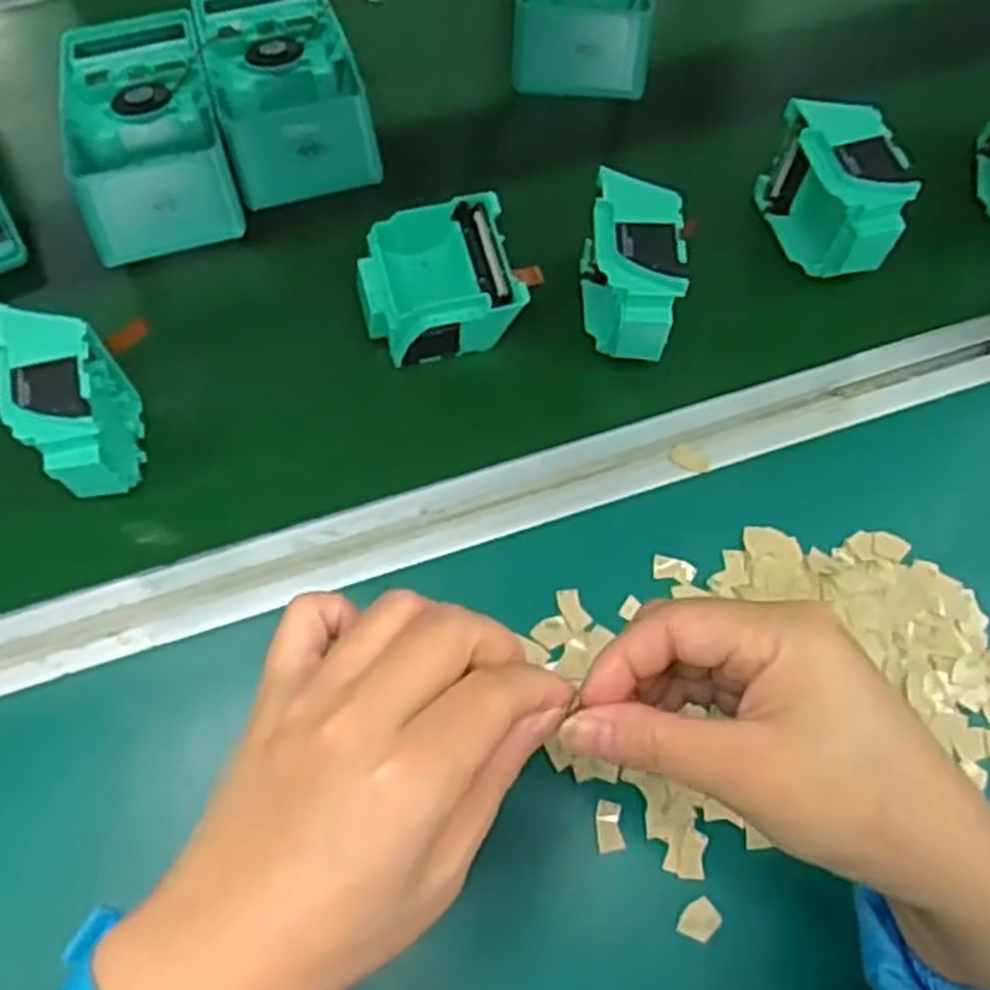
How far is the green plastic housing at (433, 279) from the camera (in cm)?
48.4
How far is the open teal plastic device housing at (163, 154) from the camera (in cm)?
50.5
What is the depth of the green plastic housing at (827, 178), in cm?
48.4
